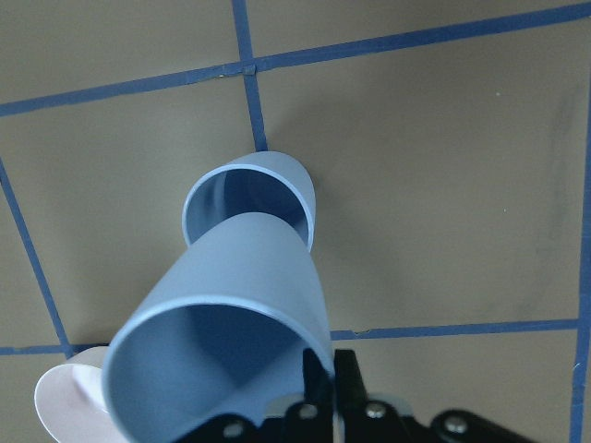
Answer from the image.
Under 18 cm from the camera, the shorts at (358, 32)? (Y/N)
I don't see any shorts in this image.
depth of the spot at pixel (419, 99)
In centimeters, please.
about 31.5 cm
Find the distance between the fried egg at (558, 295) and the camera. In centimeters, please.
I don't see a fried egg.
